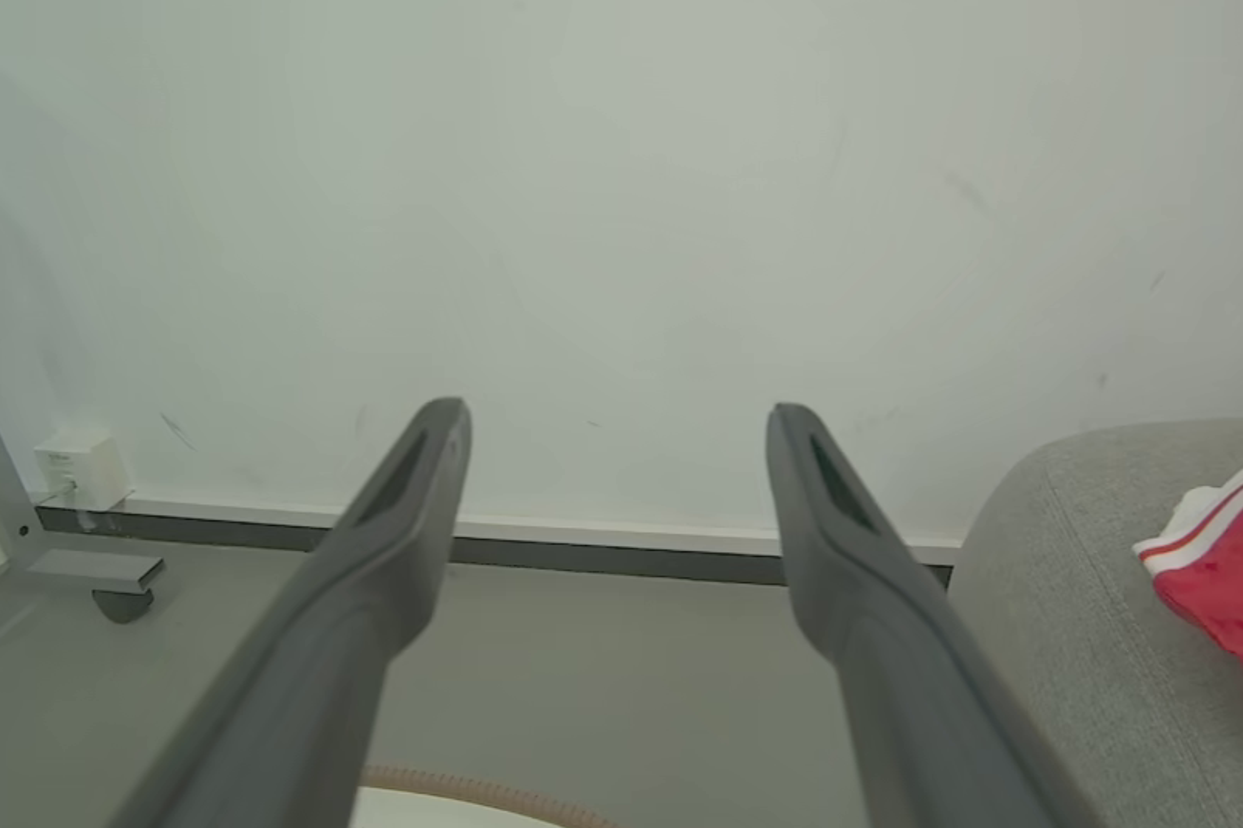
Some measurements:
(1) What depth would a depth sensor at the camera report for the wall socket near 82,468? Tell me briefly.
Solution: Looks like 37.5 inches.
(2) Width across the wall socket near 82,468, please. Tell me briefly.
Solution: About 3.8 inches, judging by the image.
